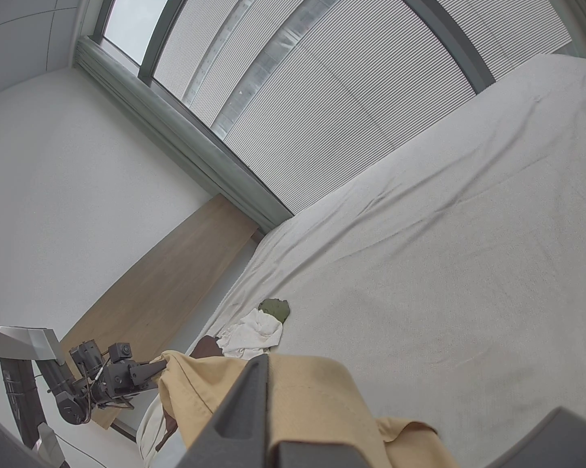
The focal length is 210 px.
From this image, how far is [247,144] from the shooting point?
1.35 metres

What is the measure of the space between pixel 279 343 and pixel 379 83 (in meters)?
1.22

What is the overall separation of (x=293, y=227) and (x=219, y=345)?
0.73 m

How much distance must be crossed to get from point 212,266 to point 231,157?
0.78m

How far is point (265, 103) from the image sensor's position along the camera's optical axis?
115.7 cm

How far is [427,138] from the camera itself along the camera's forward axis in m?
0.74

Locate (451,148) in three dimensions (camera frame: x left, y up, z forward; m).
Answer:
(-0.487, 0.262, 0.541)

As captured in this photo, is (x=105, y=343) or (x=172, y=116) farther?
(x=172, y=116)

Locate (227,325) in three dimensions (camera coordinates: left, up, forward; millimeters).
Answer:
(251, -359, 747)

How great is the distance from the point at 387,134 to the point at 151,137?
5.242 ft

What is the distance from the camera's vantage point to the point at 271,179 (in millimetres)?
1426

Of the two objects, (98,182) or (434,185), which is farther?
(98,182)

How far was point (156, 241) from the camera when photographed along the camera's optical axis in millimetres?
1059

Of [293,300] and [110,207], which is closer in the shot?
[293,300]

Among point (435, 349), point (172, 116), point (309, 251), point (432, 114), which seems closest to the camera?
point (435, 349)

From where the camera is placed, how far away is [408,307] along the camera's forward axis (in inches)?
11.98

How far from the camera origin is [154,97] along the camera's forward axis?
1.10 m

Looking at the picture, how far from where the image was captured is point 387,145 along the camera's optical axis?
3.496ft

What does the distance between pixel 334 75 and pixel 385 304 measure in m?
1.14

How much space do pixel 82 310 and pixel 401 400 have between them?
1.19 meters

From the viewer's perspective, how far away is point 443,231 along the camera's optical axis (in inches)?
14.12

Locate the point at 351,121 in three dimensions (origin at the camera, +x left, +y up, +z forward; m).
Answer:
(-0.328, 0.616, 1.068)

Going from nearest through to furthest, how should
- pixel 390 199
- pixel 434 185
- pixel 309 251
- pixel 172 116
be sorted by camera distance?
pixel 434 185
pixel 390 199
pixel 309 251
pixel 172 116
